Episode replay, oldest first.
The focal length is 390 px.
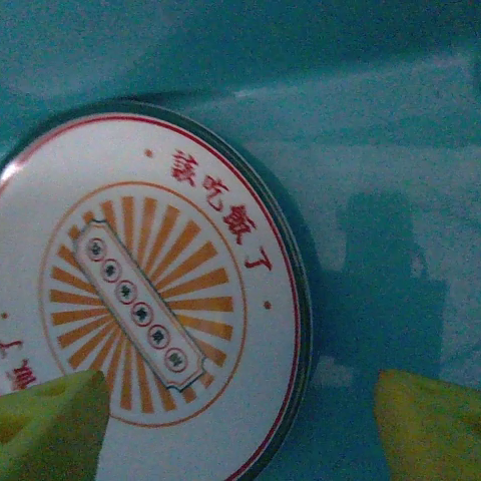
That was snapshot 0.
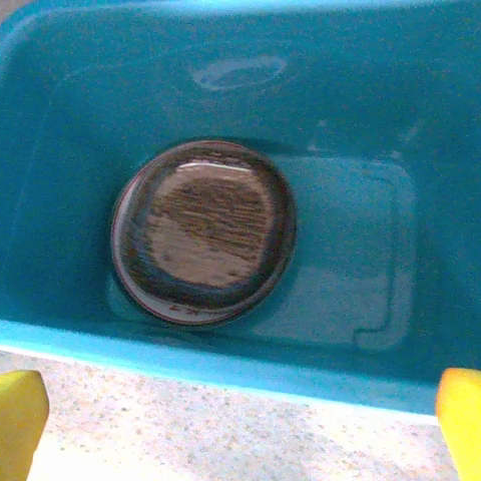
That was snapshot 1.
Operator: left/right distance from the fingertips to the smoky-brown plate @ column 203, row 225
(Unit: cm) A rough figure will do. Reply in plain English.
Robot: Around 3 cm left.
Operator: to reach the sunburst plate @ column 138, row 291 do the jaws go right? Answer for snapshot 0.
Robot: No
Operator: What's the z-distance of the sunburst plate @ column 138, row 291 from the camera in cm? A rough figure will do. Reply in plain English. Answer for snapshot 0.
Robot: About 18 cm from the camera.
